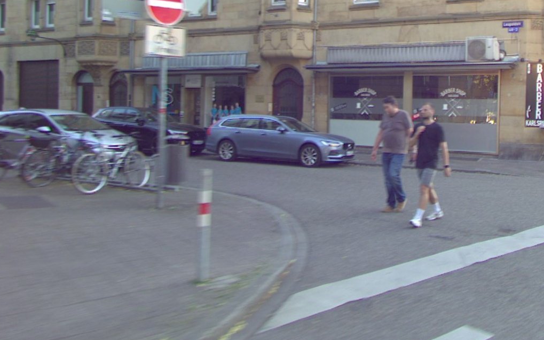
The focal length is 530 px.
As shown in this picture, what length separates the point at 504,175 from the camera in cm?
1320

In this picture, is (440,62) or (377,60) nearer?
(440,62)

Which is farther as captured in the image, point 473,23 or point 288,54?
point 288,54

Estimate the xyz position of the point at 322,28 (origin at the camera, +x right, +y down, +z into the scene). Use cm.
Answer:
(192, -511, 1946)

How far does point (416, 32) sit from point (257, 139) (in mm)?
6694

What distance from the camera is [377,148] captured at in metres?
8.41

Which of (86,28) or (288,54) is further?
(86,28)

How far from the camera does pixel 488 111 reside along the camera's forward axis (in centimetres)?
1662

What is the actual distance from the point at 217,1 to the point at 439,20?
31.3ft

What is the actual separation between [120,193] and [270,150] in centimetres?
691

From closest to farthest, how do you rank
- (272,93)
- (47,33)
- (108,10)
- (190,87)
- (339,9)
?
(108,10) < (339,9) < (272,93) < (190,87) < (47,33)

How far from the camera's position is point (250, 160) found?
1653 centimetres

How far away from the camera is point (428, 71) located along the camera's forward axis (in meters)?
17.5

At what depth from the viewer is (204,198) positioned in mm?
9157

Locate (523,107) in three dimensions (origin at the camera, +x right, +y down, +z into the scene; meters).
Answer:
(7.98, -1.89, 15.97)

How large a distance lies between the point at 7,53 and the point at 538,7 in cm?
2638

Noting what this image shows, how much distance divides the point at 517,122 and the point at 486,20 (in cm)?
333

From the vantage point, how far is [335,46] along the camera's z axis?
19.2 m

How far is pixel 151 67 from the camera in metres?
24.0

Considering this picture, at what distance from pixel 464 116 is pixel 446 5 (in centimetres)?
520

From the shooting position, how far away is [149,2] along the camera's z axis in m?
7.71

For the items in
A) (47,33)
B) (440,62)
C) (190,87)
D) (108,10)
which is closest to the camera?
(108,10)

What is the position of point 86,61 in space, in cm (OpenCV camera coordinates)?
(-858, -492, 2541)
